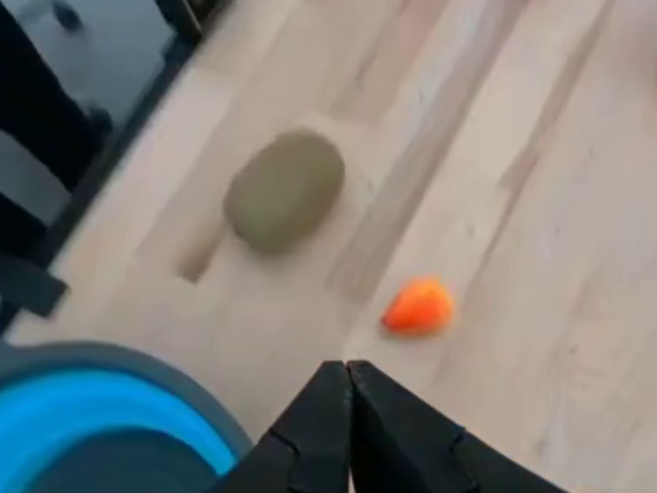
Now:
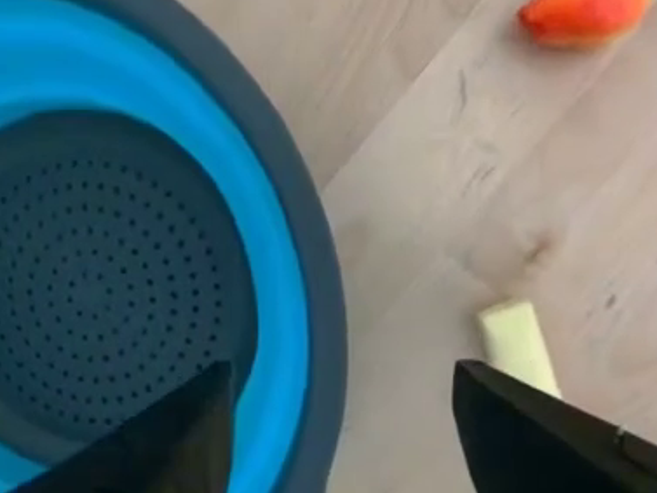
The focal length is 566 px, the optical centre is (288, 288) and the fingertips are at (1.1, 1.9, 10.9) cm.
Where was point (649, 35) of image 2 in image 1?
[472, 317]
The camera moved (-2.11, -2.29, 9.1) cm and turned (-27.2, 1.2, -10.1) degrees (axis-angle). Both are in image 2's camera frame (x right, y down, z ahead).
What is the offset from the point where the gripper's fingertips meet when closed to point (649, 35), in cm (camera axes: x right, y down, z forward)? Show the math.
Match in image 1: (472, 317)
Lens distortion: small
Corrected for the turn = (472, 317) rotated by (27.2, -1.2, 10.1) degrees = (490, 70)
Parallax in x = 490 - 649 = -159 px
Pixels from centre = 490 - 288 = 202 px
Depth = (focal length · move right - pixels from centre · move ahead) / parallax = (566 · (-2.11) - 202 · 9.1) / (-159) = (-1194.26 - 1838.2) / (-159) = -3032.46 / (-159) = 19.1 cm
Right of the camera = (x - centre x) · depth / focal length = (649 - 288) · 19.1 / 566 = 12.2 cm
Down from the camera = (y - centre y) · depth / focal length = (35 - 288) · 19.1 / 566 = -8.5 cm
From the fingertips = (right, down, depth) - fingertips = (12.2, -8.5, 19.1) - (1.1, 1.9, 10.9) = (11.1, -10.4, 8.2) cm
If I closed now, would that point be between the fingertips? no
